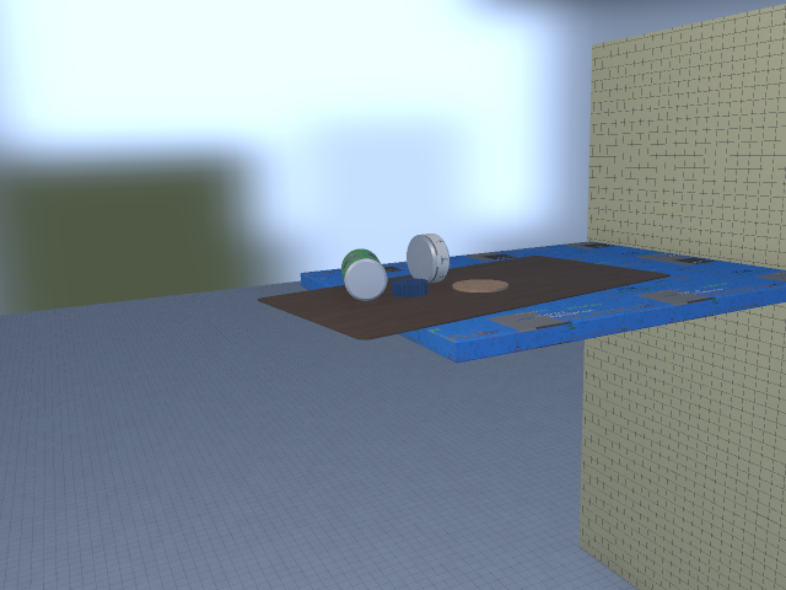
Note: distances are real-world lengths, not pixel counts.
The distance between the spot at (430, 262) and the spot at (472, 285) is 8 cm.
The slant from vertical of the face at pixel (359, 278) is 0 degrees.
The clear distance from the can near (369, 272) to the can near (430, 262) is 6 cm.
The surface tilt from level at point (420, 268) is 90 degrees.
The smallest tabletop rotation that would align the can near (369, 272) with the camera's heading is 6 degrees.
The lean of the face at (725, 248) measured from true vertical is 0 degrees.
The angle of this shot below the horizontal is 12 degrees.
